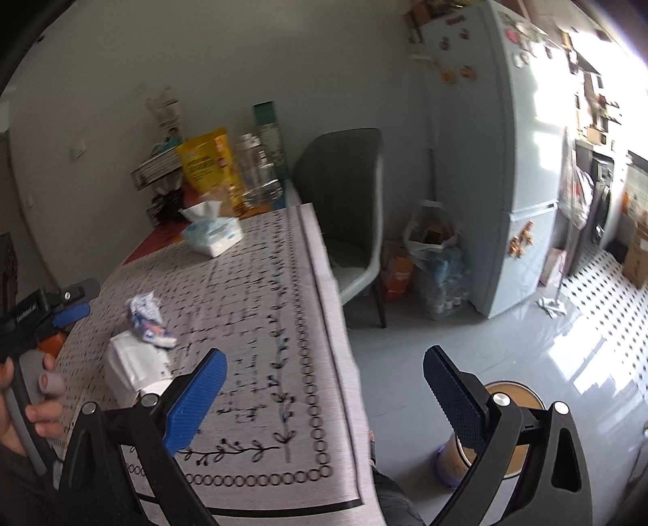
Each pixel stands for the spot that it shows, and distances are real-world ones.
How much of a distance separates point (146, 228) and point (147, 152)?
1.270 ft

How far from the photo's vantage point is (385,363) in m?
1.009

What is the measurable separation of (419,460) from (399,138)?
1.345 metres

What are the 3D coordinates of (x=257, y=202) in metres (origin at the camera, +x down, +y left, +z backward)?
(-0.231, 0.201, -0.717)

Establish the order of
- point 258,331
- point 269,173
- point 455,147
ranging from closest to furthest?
point 258,331 < point 269,173 < point 455,147

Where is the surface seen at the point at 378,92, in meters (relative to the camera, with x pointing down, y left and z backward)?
(-0.840, -0.245, -0.878)

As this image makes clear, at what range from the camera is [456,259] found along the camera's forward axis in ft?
3.333

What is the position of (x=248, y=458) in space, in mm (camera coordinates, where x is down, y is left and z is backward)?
(156, 65, -165)

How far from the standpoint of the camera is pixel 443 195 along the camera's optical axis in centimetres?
110.9

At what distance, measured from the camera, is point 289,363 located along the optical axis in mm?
247

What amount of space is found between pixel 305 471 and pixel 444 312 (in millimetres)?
1144

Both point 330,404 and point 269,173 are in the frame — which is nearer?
point 330,404

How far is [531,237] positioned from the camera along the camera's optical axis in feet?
2.627

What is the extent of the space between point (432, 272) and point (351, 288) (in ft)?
1.513

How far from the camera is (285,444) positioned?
175 mm

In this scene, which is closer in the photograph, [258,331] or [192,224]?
[258,331]

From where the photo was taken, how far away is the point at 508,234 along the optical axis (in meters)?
0.766

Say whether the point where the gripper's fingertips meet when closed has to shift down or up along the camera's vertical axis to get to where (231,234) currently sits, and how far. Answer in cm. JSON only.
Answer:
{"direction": "up", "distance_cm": 12.9}

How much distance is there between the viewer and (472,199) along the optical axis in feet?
2.979

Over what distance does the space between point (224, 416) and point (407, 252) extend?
44.23 inches

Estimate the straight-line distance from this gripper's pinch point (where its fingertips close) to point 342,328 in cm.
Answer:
17.5

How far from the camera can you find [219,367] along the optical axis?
0.100 meters

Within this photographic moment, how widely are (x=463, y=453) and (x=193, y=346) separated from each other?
51.8cm

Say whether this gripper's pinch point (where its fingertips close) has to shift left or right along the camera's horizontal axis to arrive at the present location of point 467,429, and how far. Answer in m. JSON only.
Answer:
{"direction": "right", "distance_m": 0.048}

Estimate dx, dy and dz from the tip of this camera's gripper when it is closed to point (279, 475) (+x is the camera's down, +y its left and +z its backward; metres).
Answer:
(0.123, 0.037, -0.022)

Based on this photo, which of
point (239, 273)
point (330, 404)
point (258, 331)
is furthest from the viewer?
point (239, 273)

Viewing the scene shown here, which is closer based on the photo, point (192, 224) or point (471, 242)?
point (192, 224)
